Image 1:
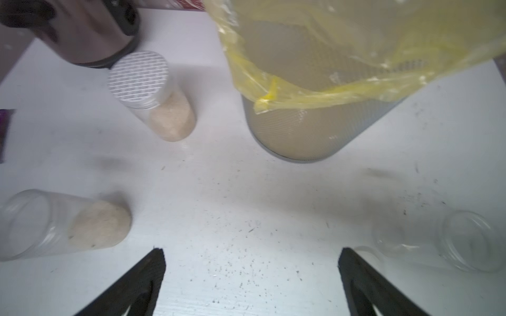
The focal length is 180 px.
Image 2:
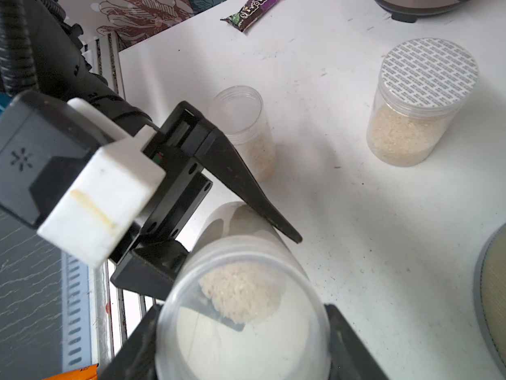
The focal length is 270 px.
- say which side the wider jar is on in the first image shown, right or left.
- left
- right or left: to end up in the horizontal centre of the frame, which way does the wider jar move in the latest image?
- left
